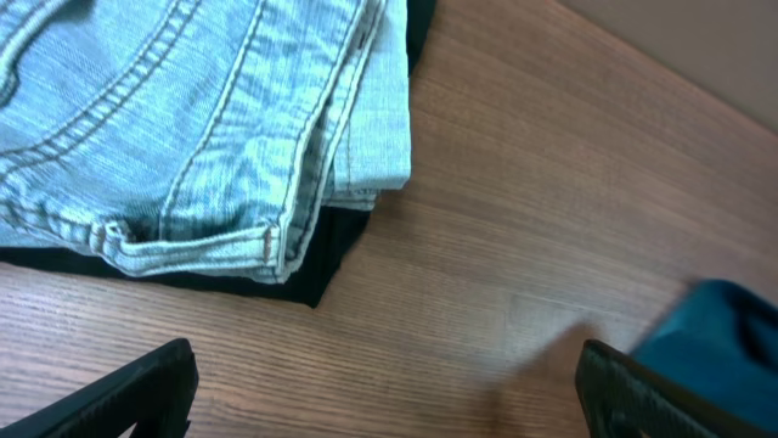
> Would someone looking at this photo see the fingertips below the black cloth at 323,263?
Yes.
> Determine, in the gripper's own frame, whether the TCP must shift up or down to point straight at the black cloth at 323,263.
Down.
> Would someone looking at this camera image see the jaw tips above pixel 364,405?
Yes.
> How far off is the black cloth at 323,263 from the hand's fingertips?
11.0 cm.
